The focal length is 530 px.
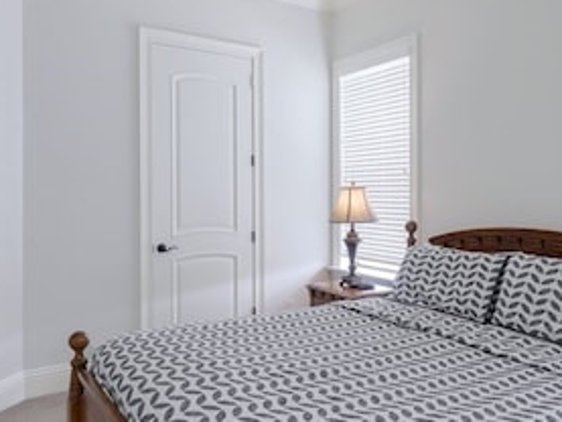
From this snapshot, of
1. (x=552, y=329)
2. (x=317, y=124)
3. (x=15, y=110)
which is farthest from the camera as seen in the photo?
(x=317, y=124)

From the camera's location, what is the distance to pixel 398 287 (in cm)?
317

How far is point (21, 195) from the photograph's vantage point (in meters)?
3.57

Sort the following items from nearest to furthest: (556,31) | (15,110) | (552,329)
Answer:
(552,329) < (556,31) < (15,110)

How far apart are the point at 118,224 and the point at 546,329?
281 cm

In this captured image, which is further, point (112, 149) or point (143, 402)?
point (112, 149)

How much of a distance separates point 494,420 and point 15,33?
11.3 feet

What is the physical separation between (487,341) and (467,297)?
1.53 feet

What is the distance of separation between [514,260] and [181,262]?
2.38 meters

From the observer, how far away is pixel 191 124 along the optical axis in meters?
4.06

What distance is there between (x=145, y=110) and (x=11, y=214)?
3.52 ft

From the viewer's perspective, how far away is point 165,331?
260cm

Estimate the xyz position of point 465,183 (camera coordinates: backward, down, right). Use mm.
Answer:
(-3332, -177, 1214)

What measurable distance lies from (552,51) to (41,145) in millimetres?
3147

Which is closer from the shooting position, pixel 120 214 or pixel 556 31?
pixel 556 31

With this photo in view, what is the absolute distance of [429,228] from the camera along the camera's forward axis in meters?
3.64

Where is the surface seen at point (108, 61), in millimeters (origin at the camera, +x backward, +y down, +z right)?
(-3799, -1012, -1131)

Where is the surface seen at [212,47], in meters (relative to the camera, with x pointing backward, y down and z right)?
(-4.11, -1.23, -0.48)

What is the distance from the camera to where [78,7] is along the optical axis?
3.71 m

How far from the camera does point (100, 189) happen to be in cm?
379

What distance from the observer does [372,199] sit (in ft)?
13.8

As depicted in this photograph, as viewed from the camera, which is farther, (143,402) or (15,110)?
(15,110)

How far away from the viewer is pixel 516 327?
2402 millimetres
